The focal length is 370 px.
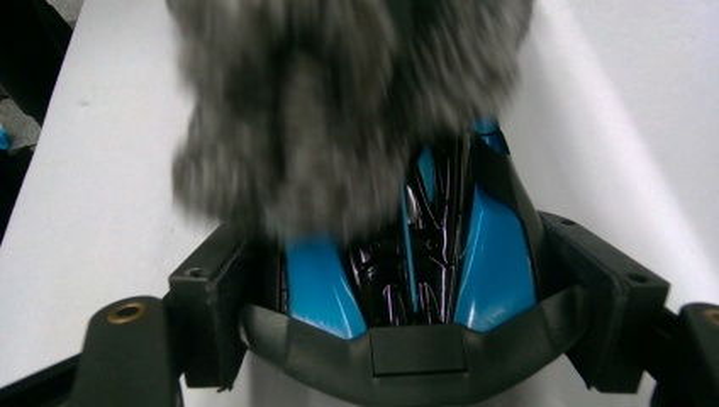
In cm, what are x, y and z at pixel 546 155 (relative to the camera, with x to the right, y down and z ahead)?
(6.5, -1.7, 12.7)

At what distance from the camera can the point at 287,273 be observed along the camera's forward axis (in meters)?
0.07

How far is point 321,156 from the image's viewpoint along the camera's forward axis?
0.07m

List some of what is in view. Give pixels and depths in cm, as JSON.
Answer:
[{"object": "blue-and-black shoe", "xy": [424, 255], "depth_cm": 7.2}]

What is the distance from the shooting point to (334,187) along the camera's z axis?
0.213ft

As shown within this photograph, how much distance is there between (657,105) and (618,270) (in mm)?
111

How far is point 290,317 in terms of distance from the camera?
0.07 metres

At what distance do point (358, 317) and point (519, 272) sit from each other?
0.03 m

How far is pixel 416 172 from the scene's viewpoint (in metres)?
0.08

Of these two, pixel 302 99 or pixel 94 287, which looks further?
pixel 94 287

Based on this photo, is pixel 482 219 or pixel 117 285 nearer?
pixel 482 219

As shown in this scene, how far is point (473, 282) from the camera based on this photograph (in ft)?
0.22

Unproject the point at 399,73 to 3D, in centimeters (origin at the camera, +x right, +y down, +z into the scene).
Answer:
(0.7, -2.2, 6.3)

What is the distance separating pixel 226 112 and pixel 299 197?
19mm

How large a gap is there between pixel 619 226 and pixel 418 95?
0.09m

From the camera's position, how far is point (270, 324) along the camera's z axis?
6.4 cm

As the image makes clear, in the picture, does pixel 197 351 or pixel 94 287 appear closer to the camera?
pixel 197 351

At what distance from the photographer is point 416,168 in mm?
76
